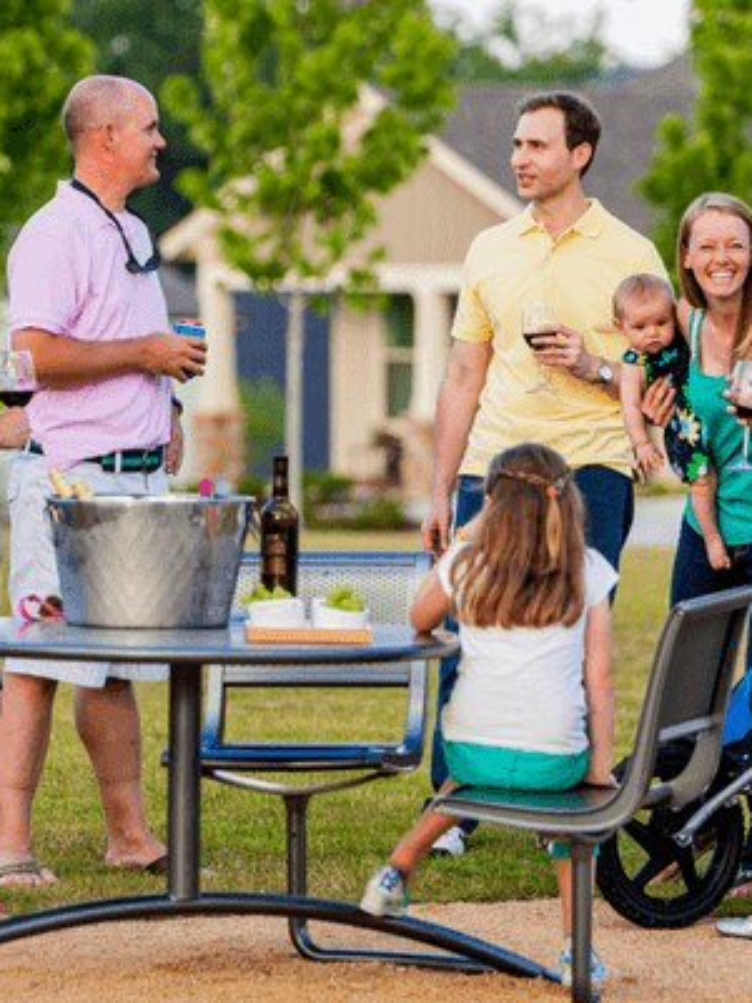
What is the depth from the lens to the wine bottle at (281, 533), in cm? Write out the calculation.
Edges: (278, 454), (278, 590)
Physical size across the line of sight ≈ 34.7 cm
Size in pixels = 590 − 454 = 136 px
Focal length ≈ 4460 px
Distance = focal length × physical size / size in pixels = 4460 × 34.7 / 136 = 1138.0 cm
